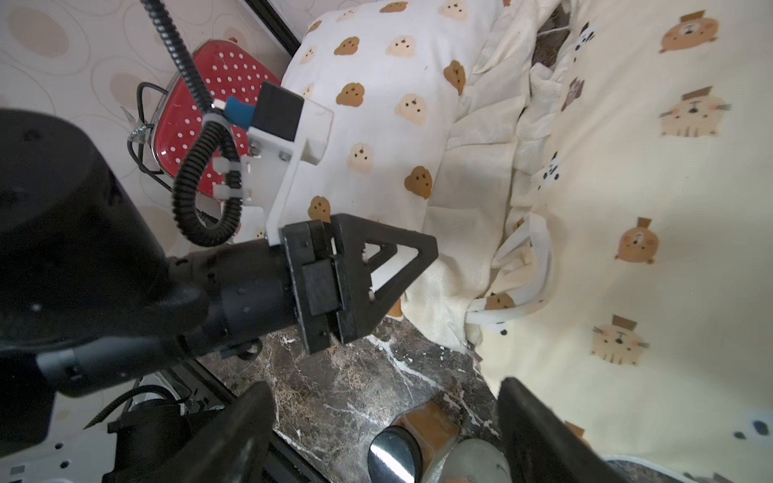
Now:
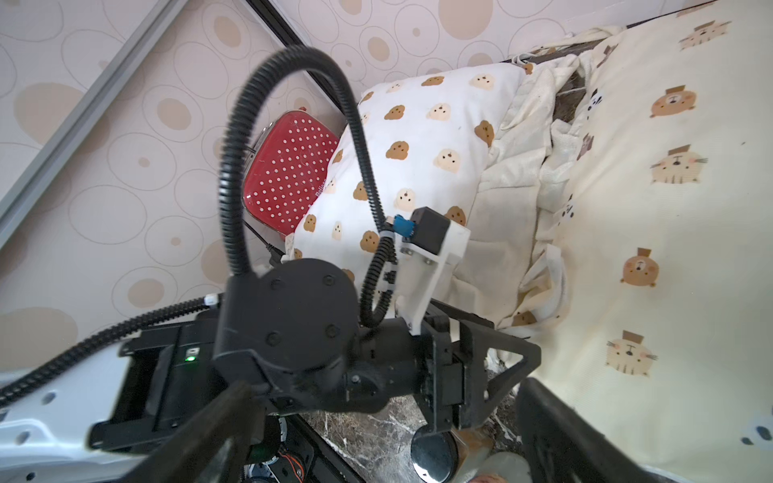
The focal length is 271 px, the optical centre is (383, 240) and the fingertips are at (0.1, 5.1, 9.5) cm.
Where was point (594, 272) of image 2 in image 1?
[583, 247]
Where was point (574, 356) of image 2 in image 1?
[555, 344]
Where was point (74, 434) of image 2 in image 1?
out of view
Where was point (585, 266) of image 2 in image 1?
[573, 239]
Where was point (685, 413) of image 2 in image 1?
[675, 406]
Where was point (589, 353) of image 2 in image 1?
[573, 341]
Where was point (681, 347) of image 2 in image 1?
[674, 335]
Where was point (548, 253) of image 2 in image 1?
[531, 224]
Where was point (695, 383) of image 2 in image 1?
[688, 374]
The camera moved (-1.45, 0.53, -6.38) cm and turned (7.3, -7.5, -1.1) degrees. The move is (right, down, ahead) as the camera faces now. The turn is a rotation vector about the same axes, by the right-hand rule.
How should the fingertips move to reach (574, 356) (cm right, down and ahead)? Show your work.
In image 1: (555, 344)
Lens distortion: small
Without the rotation = (555, 344) rotated by (-7.3, 7.5, 1.1) degrees = (621, 404)
Disparity in y = 404 − 356 = 48 px
Pixels from centre = 404 − 240 = 164 px
Depth = (focal length × move down − pixels from centre × move ahead) ÷ disparity = (271 × 0.53 − 164 × (-6.38)) ÷ 48 = (143.63 − (-1046.32)) ÷ 48 = 1189.95 ÷ 48 = 24.8 cm
Right of the camera ≈ 17.5 cm
Down from the camera ≈ 9.9 cm
From the fingertips = (right, down, depth) − fingertips = (17.5, 9.9, 24.8) − (0.1, 5.1, 9.5) = (17.4, 4.8, 15.3) cm
If I closed now, would that point be between the fingertips? no
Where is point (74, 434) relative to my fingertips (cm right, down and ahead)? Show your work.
In image 1: out of view, so can't triangulate
Depth by eye ≈ 15.0 cm
Right of the camera ≈ -17.2 cm
Down from the camera ≈ 10.0 cm
From the fingertips = (right, down, depth) − fingertips = (-17.2, 10.0, 15.0) − (0.1, 5.1, 9.5) = (-17.3, 4.9, 5.5) cm
If I closed now, would that point be between the fingertips? no
